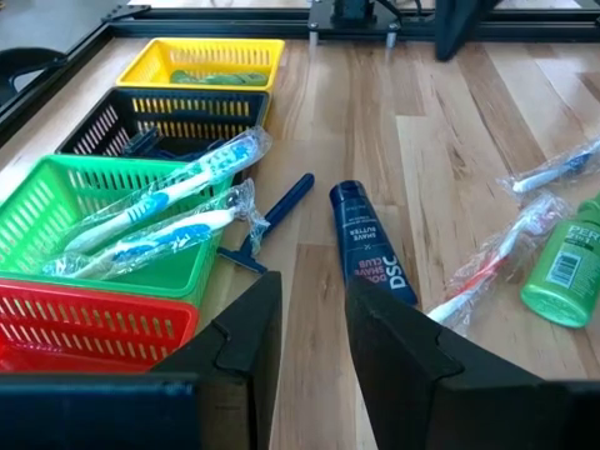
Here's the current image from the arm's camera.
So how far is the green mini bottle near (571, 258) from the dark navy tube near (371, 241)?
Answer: about 4.9 inches
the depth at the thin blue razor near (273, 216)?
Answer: about 12.6 inches
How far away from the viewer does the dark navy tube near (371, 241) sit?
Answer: about 11.3 inches
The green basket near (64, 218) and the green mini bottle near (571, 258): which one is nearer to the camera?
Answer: the green mini bottle
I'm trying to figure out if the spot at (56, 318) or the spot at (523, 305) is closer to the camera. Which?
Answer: the spot at (56, 318)
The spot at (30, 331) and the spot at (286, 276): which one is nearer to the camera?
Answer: the spot at (30, 331)
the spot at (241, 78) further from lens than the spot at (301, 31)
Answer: no
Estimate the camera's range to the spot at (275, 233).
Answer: about 12.5 inches
